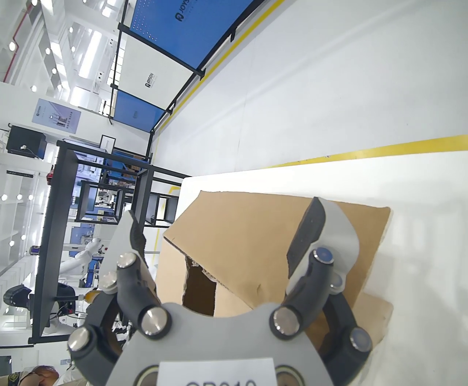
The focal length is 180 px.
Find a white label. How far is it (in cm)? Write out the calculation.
Position in the image: (244, 371)
Edges: (158, 372), (275, 372)
Size in the image = 275 - 158 = 117 px
Physical size ≈ 3.4 cm
Distance = focal length · physical size / size in the image = 180 · 3.4 / 117 = 5.2 cm
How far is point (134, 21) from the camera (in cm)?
184.1
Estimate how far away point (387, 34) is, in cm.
76.1
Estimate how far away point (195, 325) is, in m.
0.06
